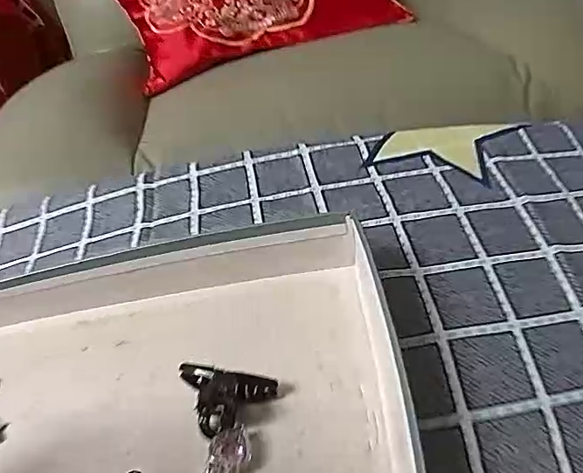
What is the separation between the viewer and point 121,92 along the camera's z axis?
763 mm

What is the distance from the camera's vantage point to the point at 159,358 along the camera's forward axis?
253mm

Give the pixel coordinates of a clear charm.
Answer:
(227, 460)

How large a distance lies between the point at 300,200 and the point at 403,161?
7.9 centimetres

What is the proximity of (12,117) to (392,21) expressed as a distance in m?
0.565

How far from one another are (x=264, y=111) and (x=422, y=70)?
0.671 feet

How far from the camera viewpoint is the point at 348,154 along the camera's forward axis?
0.370m

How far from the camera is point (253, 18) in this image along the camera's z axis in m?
0.757

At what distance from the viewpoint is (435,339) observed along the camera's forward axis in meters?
0.246

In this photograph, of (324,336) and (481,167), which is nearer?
(324,336)

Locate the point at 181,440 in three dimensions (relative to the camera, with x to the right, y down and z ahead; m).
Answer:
(-0.047, 0.088, 0.217)

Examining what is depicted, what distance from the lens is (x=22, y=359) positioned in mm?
265

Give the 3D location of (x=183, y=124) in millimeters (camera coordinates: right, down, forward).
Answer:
(-127, -144, 661)

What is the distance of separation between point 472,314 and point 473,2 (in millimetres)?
717

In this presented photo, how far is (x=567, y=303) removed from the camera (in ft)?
0.829

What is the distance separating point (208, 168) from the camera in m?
0.380

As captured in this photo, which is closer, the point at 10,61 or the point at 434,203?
the point at 434,203

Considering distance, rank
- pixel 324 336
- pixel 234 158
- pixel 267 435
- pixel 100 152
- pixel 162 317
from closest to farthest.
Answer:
pixel 267 435 → pixel 324 336 → pixel 162 317 → pixel 234 158 → pixel 100 152
